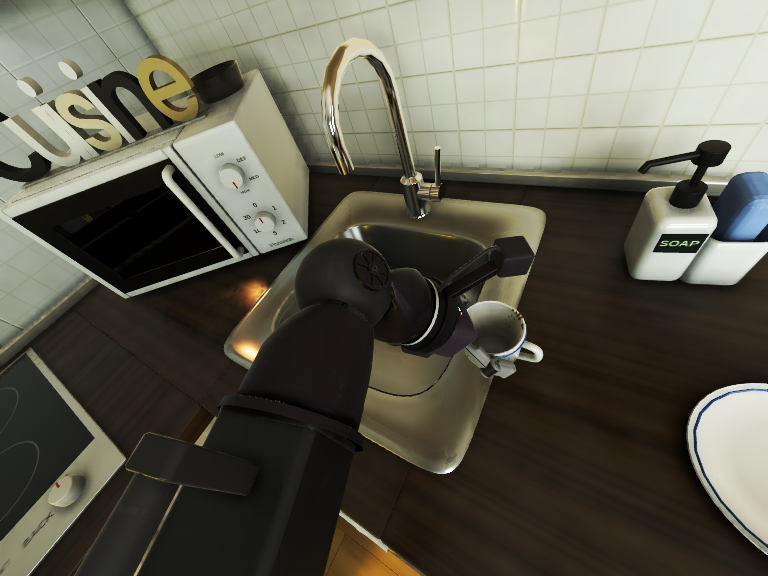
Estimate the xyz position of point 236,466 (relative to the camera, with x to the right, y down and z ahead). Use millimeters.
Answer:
(-59, 72, 123)

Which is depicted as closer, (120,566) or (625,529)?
(120,566)

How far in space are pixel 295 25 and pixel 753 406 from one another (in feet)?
2.78

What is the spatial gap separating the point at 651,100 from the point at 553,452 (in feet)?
1.57

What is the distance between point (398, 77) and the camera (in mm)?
560

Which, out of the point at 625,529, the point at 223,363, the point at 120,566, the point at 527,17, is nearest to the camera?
the point at 120,566

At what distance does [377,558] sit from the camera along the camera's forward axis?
3.318ft

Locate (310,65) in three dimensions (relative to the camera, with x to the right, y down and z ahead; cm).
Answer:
(-15.0, -45.4, 62.6)

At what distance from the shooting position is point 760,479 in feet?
0.88

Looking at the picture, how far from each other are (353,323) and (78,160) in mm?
685

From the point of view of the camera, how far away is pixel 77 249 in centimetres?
58.4

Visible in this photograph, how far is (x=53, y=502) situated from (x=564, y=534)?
0.64 metres

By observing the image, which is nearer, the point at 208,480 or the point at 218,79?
the point at 208,480

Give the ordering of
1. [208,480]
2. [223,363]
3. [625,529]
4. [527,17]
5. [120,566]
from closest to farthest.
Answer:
[120,566] < [208,480] < [625,529] < [527,17] < [223,363]

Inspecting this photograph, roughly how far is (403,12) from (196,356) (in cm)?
66.6

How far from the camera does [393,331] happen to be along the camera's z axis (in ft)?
0.79

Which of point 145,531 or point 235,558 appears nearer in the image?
point 145,531

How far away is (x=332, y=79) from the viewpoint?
13.86 inches

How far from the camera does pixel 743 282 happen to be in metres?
0.37

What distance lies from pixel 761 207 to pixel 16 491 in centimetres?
102.4

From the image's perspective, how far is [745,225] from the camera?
319mm

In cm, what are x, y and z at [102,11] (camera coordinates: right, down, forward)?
(-64.7, -63.5, 70.4)

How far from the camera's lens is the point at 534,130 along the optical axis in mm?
520
